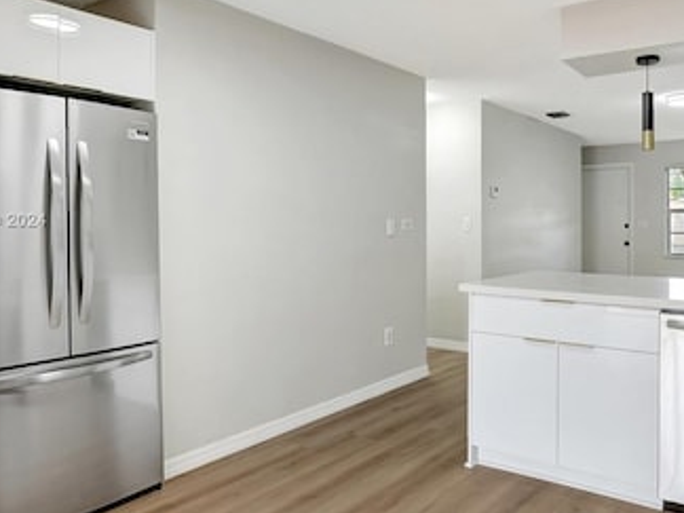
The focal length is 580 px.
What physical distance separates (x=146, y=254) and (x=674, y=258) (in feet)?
23.2

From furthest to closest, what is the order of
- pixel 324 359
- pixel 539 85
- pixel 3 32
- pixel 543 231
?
pixel 543 231, pixel 539 85, pixel 324 359, pixel 3 32

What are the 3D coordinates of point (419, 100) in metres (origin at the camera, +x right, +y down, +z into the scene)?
(0.63, -1.24, 4.51)

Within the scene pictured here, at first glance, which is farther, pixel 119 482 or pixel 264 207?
pixel 264 207

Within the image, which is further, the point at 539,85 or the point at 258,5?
the point at 539,85

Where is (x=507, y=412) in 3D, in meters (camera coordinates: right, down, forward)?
(0.84, 0.77, 2.84)

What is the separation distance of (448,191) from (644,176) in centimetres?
385

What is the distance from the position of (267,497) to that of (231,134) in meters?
1.83

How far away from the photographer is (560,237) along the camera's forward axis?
705cm

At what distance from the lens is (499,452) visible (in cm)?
289

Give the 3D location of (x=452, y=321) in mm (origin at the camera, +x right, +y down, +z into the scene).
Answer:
(1121, 633, 5666)

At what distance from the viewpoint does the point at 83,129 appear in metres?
2.67

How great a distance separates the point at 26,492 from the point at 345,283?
202 cm

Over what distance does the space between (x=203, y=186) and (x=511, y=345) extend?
1.77 m

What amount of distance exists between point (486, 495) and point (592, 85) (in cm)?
345

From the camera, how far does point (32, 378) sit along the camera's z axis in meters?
2.58

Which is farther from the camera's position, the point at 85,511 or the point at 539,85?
the point at 539,85

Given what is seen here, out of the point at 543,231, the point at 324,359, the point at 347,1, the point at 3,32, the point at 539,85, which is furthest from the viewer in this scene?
the point at 543,231

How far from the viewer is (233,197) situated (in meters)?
3.33

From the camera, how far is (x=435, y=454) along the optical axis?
313 centimetres

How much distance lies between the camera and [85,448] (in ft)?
8.96

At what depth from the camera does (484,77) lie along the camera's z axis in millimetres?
4421

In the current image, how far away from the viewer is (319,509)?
2.64 metres
